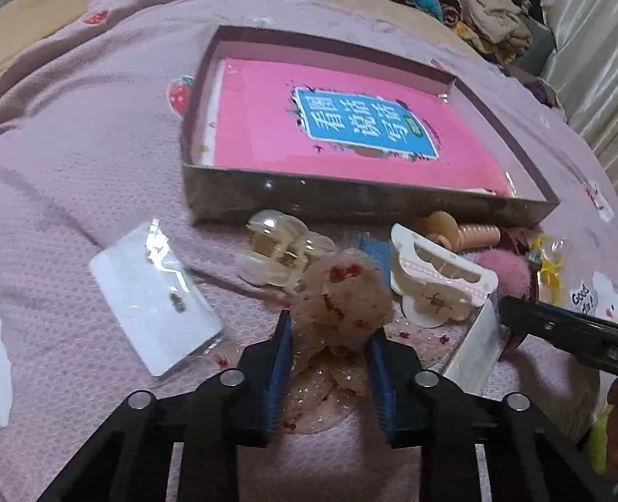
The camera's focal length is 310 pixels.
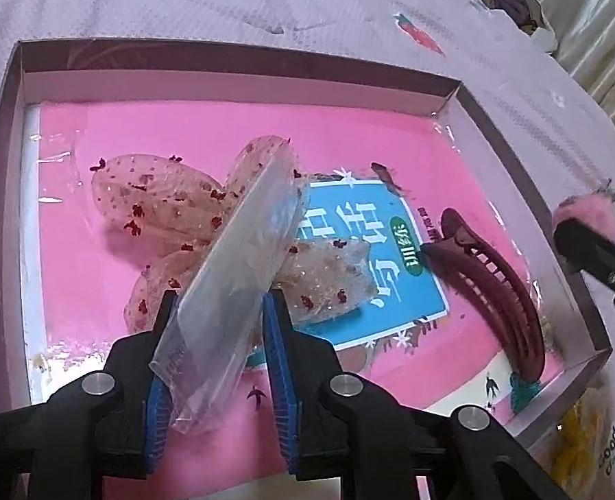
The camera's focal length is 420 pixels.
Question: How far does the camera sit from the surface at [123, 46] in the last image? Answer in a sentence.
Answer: Looking through the camera, the surface at [123, 46] in the last image is about 17.0 cm away.

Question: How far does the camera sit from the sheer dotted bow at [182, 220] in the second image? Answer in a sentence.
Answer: Along the camera's viewing axis, the sheer dotted bow at [182, 220] in the second image is 13.9 cm out.

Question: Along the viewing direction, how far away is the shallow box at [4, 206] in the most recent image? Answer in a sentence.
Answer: From where the picture was taken, the shallow box at [4, 206] in the most recent image is about 12.2 cm away.

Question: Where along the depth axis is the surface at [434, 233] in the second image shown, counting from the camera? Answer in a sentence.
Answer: The camera's distance to the surface at [434, 233] in the second image shown comes out to 24.0 cm.

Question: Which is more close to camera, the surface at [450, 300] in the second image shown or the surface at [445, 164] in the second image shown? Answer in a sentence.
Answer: Between the surface at [450, 300] in the second image shown and the surface at [445, 164] in the second image shown, the one that comes first in depth is the surface at [450, 300] in the second image shown.

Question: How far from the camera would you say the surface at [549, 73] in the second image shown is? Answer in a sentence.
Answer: The scene depth at the surface at [549, 73] in the second image shown is 56.8 cm.

